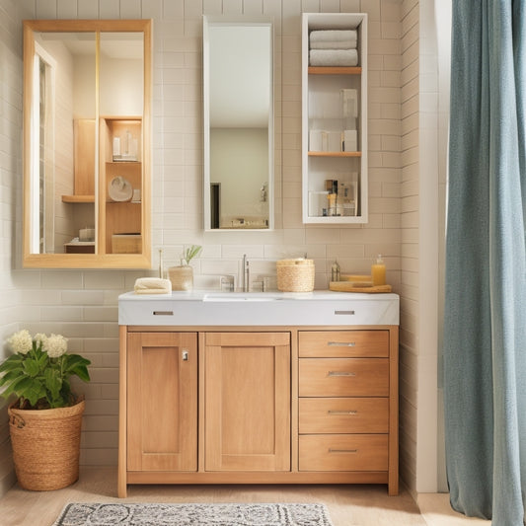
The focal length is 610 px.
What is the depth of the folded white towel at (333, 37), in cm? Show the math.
Opposite edges: (309, 36), (357, 36)
Actual span ≈ 25.7 cm
Apparent span = 357 - 309 = 48 px
Distance = focal length × actual span / apparent span = 610 × 25.7 / 48 = 326.6 cm
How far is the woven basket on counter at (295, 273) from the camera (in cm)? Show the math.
Opposite edges: (276, 275), (314, 275)
Actual span ≈ 20.0 cm
Apparent span = 314 - 276 = 38 px
Distance = focal length × actual span / apparent span = 610 × 20.0 / 38 = 321.1 cm
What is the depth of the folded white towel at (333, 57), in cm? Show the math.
Opposite edges: (308, 58), (358, 58)
Actual span ≈ 26.5 cm
Apparent span = 358 - 308 = 50 px
Distance = focal length × actual span / apparent span = 610 × 26.5 / 50 = 323.3 cm
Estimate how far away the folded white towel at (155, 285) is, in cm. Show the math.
Opposite edges: (134, 285), (171, 285)
Actual span ≈ 18.7 cm
Apparent span = 171 - 134 = 37 px
Distance = focal length × actual span / apparent span = 610 × 18.7 / 37 = 308.3 cm
